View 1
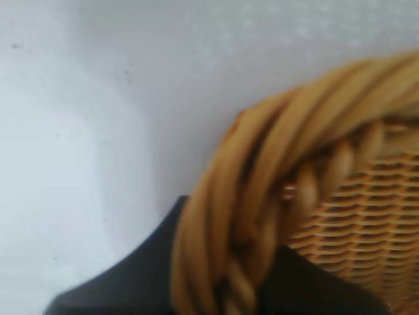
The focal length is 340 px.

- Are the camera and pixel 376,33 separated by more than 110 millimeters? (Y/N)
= Y
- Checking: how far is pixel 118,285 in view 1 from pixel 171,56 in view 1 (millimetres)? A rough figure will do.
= 95
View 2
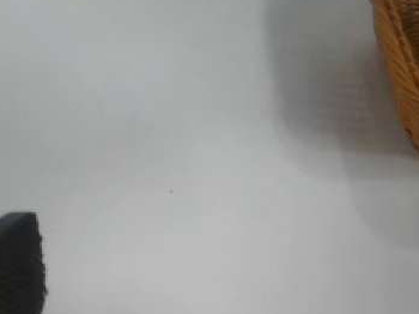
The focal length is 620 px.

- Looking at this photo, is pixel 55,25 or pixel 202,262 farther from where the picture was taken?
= pixel 55,25
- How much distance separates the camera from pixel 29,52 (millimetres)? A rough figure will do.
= 509
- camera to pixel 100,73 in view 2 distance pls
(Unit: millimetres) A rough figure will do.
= 495
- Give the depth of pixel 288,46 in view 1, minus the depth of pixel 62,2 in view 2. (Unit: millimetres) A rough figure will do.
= -399
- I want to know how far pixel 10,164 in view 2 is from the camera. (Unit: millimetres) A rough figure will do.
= 445
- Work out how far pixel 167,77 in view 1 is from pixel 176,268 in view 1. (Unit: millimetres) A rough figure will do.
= 86
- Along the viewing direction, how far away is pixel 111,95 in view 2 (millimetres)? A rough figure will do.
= 483
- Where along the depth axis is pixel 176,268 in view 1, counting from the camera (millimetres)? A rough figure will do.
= 72
